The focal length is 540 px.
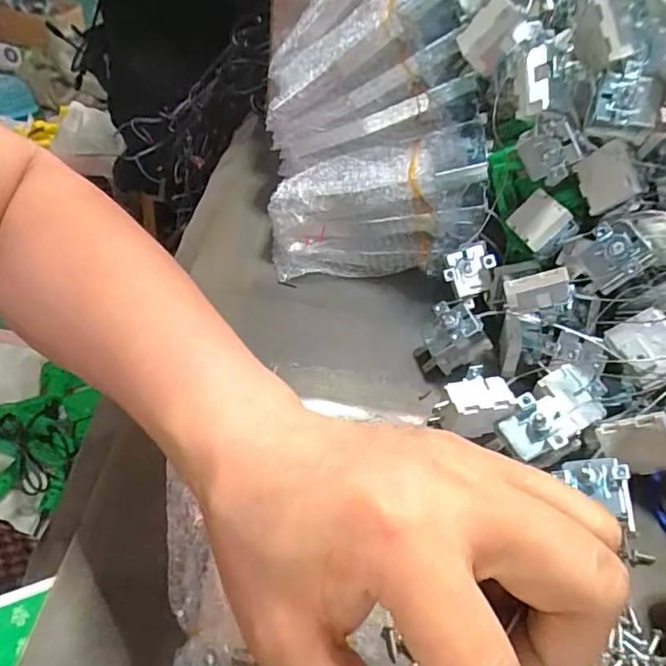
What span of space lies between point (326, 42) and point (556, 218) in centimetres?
22.1

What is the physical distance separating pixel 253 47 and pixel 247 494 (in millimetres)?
503

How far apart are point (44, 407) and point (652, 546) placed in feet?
3.62

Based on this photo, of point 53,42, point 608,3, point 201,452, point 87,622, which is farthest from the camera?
point 53,42

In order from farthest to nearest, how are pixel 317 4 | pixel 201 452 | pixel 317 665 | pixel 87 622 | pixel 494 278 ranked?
pixel 317 4 → pixel 494 278 → pixel 87 622 → pixel 201 452 → pixel 317 665

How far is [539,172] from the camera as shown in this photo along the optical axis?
0.35 metres

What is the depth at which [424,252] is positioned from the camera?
41.2 cm

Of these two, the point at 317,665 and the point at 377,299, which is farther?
the point at 377,299

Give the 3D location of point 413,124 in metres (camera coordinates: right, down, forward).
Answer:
(0.063, -0.163, 0.430)

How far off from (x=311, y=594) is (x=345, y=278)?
0.30 metres

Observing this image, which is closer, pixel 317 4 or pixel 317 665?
pixel 317 665

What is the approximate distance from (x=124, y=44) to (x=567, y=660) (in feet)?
3.47

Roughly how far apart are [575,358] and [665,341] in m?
0.05

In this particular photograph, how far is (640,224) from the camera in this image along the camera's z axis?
32.4 cm

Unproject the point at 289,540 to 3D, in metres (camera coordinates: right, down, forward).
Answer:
(-0.011, 0.052, 0.132)

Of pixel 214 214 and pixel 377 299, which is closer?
pixel 377 299

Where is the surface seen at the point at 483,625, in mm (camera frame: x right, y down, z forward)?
(34, 65, 117)

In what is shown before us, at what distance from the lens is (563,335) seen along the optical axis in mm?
339

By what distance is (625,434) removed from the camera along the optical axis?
0.29 meters

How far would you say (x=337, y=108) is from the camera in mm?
413

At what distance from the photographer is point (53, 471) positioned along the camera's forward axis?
1.03 meters

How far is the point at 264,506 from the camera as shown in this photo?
0.14 m

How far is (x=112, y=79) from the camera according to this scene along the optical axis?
1009 mm
